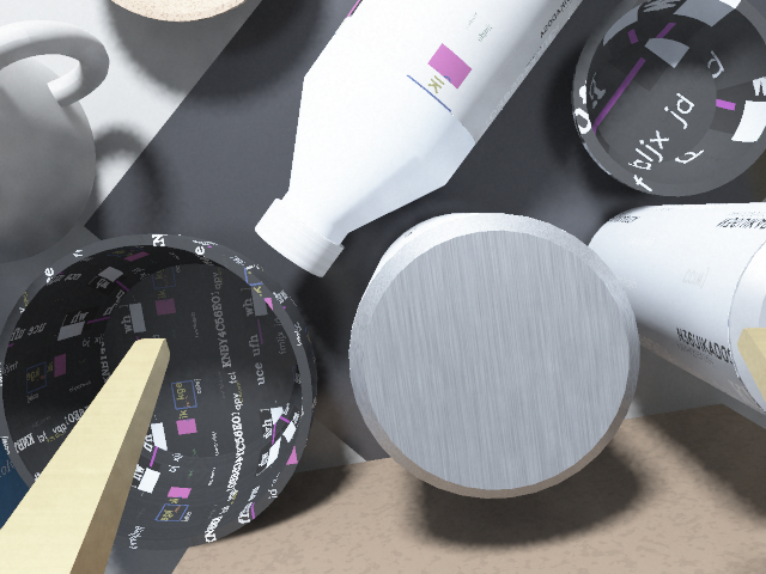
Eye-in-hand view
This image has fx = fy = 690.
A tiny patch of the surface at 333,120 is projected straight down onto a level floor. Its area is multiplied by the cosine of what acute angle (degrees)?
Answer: roughly 35 deg
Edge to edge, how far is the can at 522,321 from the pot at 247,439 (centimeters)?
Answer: roughly 1.9cm
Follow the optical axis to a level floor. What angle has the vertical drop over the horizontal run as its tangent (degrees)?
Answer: roughly 84 deg
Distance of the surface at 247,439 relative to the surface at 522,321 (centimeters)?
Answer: roughly 15.6cm
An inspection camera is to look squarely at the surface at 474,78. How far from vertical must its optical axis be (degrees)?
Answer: roughly 35 deg
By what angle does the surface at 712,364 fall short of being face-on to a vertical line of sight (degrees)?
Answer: roughly 90 deg
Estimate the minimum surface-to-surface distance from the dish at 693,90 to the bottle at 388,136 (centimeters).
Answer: roughly 0.9cm
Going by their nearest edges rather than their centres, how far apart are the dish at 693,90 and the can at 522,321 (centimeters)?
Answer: roughly 3.5cm
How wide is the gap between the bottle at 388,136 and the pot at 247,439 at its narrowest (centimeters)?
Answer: roughly 0.9cm
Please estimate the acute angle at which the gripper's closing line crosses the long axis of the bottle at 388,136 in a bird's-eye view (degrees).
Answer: roughly 52 deg
